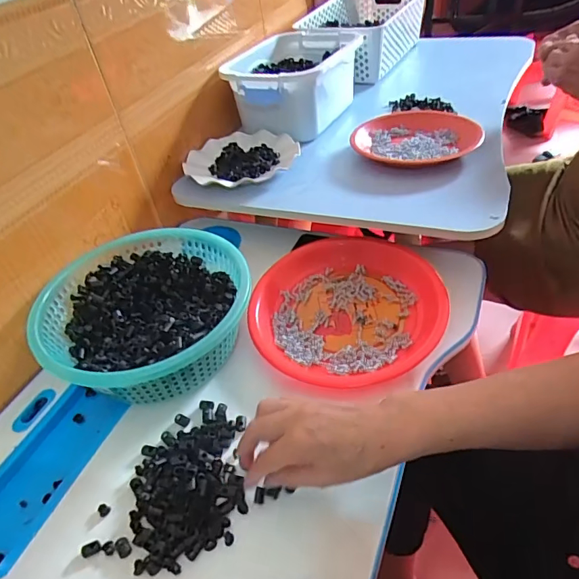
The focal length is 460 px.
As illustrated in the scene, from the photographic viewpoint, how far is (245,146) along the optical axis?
81.7 cm

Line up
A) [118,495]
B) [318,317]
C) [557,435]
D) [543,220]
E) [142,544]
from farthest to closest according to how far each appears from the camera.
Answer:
1. [543,220]
2. [318,317]
3. [118,495]
4. [142,544]
5. [557,435]

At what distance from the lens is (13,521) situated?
46.1cm

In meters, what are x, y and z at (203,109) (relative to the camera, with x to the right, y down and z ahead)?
(-0.156, -0.326, 0.840)

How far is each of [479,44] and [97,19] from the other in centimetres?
98.6

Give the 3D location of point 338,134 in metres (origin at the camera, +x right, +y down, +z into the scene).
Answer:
(0.094, -0.296, 0.885)

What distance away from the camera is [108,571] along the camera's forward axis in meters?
0.396

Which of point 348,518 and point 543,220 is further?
point 543,220

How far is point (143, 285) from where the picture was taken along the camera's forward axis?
60.0 cm

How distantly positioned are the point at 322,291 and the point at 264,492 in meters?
0.264

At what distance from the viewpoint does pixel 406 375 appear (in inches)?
18.75

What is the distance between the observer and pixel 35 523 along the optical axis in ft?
1.492

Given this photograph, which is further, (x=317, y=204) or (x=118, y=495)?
(x=317, y=204)

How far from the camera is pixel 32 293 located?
0.576 meters

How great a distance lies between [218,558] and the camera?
389mm

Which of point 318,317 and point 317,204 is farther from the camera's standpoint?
point 317,204

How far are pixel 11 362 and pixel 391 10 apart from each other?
132.5 cm

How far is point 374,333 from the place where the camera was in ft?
1.758

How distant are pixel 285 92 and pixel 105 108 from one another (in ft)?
0.963

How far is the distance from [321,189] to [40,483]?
0.504 metres

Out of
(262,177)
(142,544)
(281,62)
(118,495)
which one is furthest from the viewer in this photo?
(281,62)

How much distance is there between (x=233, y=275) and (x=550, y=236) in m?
0.566

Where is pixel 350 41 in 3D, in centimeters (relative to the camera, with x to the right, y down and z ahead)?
(12.3, -49.9, 93.4)
